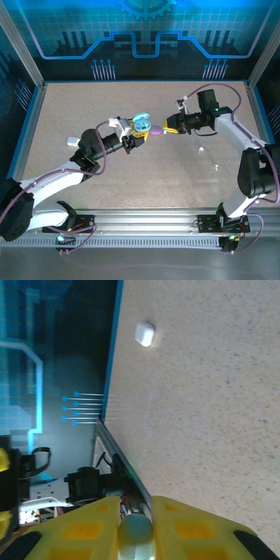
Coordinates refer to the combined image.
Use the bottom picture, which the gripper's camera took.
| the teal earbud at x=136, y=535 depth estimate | 8 cm. |
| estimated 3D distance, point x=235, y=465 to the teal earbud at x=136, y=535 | 24 cm. |
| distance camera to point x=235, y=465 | 29 cm. |
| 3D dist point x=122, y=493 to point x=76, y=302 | 55 cm. |
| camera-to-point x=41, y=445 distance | 80 cm. |
